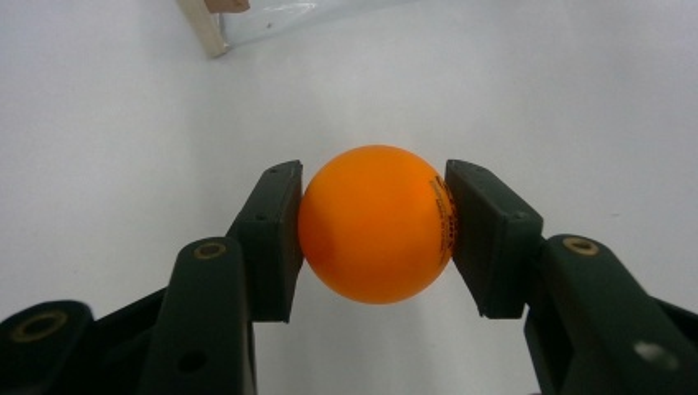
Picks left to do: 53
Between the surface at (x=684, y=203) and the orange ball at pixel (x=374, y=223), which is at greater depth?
The surface at (x=684, y=203)
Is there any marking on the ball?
Yes, there is small dark printing on its right side.
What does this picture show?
A dark two-fingered gripper holds an orange ball above a plain white surface, with part of some clear plastic and a tan object at the top edge.
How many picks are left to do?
There are 53 picks left to do.
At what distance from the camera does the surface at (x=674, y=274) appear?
About 15.8 cm
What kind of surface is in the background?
A plain, whitish surface
